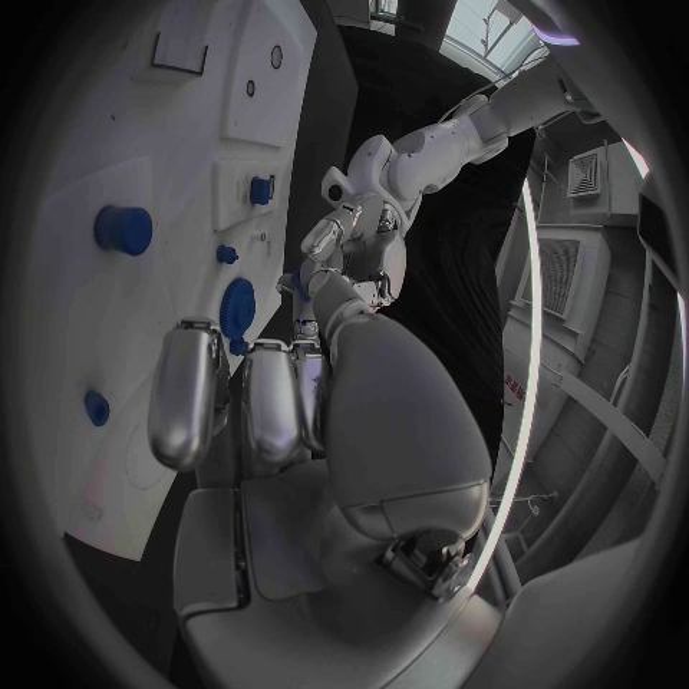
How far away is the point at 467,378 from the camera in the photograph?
906mm

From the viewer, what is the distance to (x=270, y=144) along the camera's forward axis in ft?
0.533

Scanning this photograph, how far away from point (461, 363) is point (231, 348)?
1.061 metres

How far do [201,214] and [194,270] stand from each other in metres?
0.038

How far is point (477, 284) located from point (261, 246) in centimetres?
137.8

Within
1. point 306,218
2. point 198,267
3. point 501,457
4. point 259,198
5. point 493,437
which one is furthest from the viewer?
point 501,457

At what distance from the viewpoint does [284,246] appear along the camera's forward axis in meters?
0.309

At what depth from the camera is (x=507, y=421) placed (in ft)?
6.207

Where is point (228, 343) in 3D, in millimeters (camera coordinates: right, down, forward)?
(-134, 0, 213)

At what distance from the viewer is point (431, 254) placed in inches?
39.21

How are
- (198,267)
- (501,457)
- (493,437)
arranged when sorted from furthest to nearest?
(501,457) → (493,437) → (198,267)

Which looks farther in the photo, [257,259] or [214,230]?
[257,259]

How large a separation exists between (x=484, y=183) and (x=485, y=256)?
1.537 ft

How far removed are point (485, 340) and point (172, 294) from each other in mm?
1367

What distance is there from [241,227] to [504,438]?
2.964 meters

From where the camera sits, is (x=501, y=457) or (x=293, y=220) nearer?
(x=293, y=220)

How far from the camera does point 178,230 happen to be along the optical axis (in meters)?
0.103

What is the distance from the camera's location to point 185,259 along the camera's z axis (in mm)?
119

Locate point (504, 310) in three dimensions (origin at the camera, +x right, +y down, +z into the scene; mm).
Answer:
(2694, -435, 2457)

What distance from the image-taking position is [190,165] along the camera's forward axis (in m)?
0.090

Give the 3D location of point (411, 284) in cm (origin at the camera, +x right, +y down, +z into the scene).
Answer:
(37.2, -24.5, 94.2)

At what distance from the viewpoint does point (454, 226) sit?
1.060 metres

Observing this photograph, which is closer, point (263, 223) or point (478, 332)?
point (263, 223)
